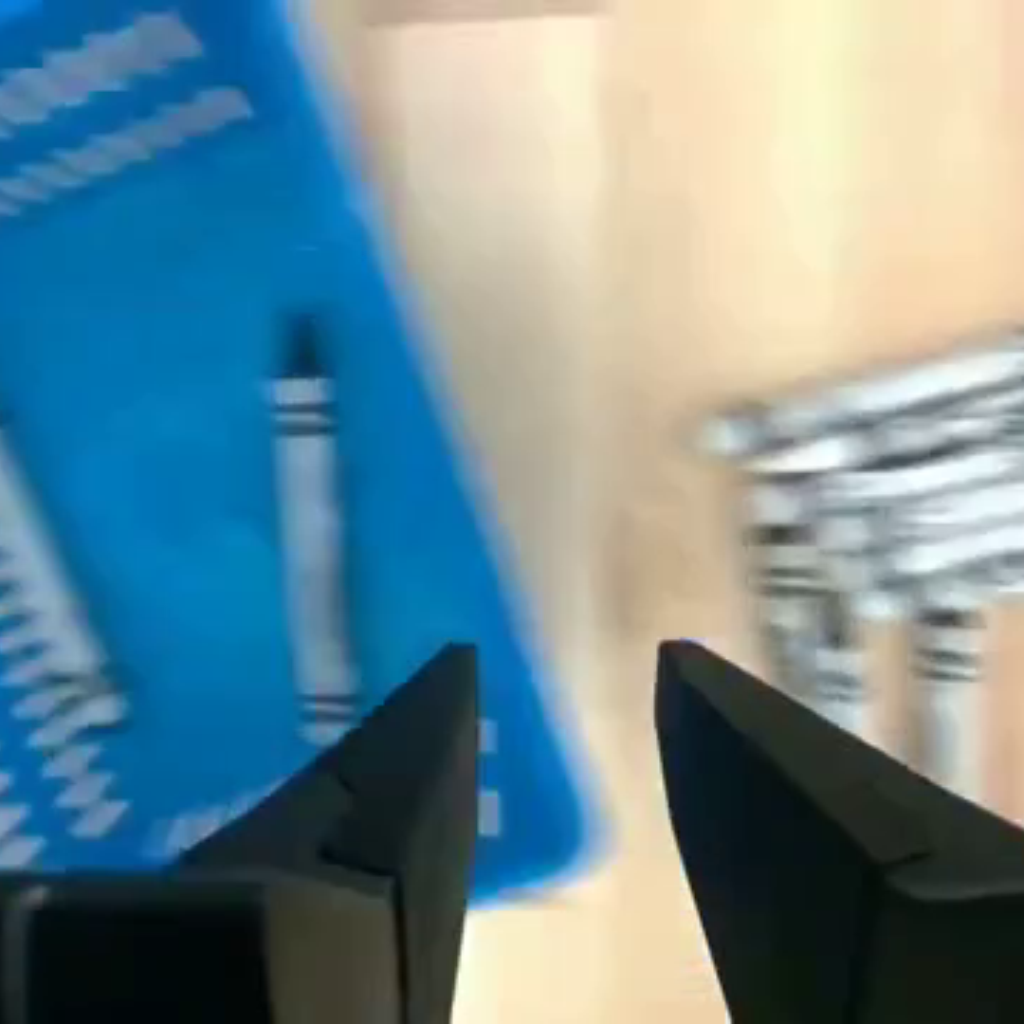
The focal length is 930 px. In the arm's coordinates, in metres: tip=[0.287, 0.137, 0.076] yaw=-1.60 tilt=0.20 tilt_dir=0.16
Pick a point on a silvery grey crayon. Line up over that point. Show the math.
Silvery grey crayon: pixel (305, 408)
Where the gripper would land: (560, 538)
Gap right in the picture ≈ -0.051 m
Gap up in the picture ≈ 0.028 m
Picture right, in the arm's axes = (cos(yaw), sin(yaw)) = (cos(-1.60), sin(-1.60)) = (-0.029, -1.000)
Picture up, in the arm's axes = (-sin(yaw), cos(yaw)) = (1.000, -0.029)
Move = gap right * picture right + gap up * picture up = -0.051 * (-0.029, -1.000) + 0.028 * (1.000, -0.029) = (0.029, 0.050) m
Target = tip + move = (0.287, 0.137) + (0.029, 0.050) = (0.316, 0.187) m
Distance to move = sqrt(0.029^2 + 0.050^2) = 0.058 m
Lined up to begin with (within 0.02 m)? 0.058 >= 0.02, so no
